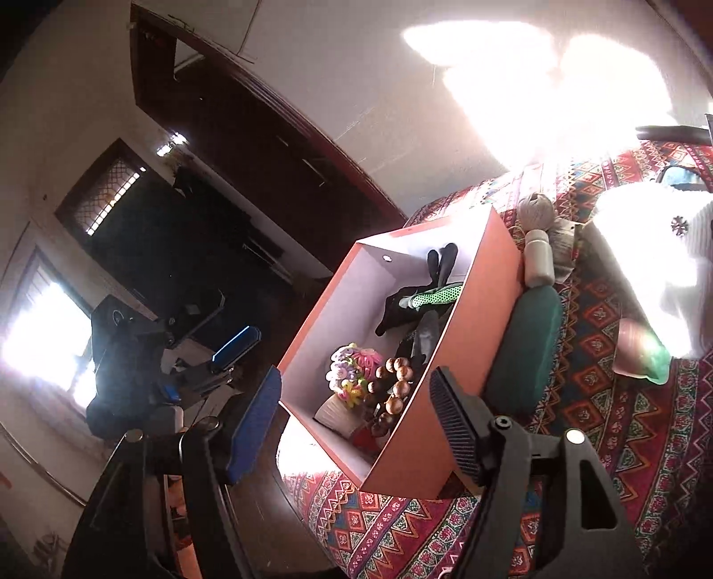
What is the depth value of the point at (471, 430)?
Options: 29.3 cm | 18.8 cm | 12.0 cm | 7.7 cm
7.7 cm
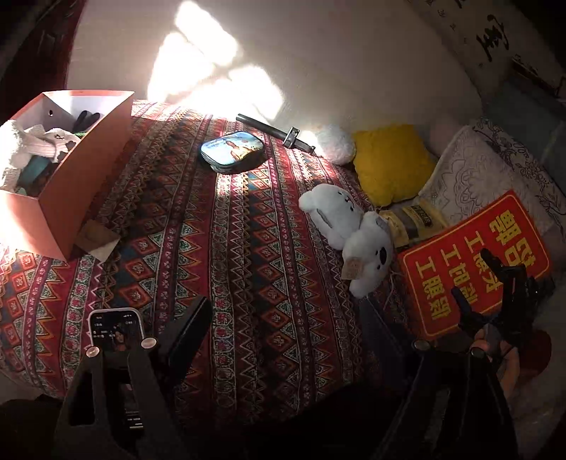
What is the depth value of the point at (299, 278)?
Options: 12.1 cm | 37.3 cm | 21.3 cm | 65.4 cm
37.3 cm
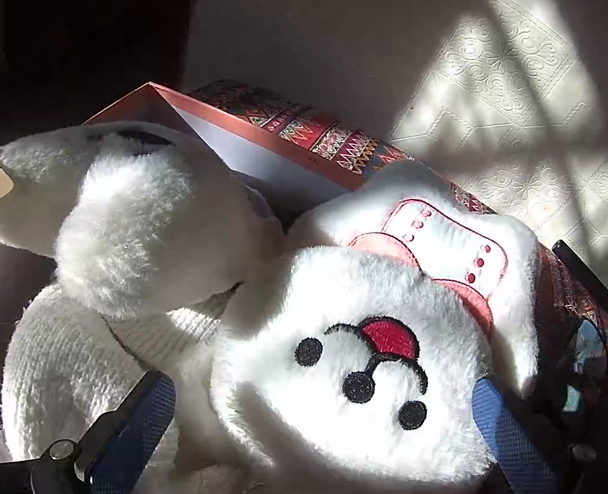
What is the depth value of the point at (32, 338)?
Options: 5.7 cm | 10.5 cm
10.5 cm
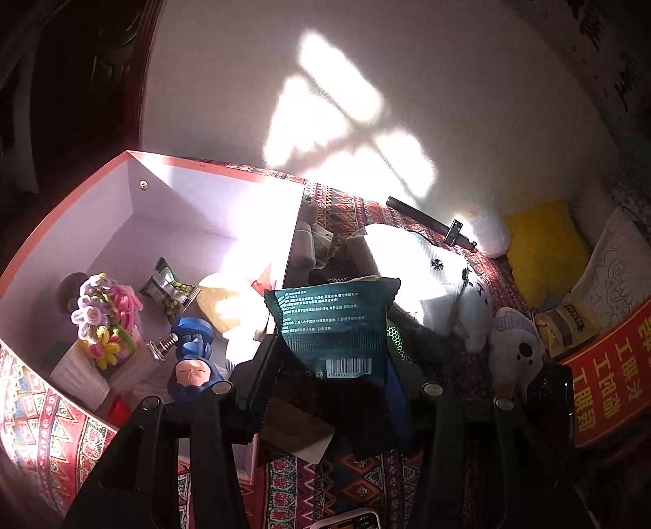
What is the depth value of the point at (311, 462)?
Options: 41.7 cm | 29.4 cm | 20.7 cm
20.7 cm
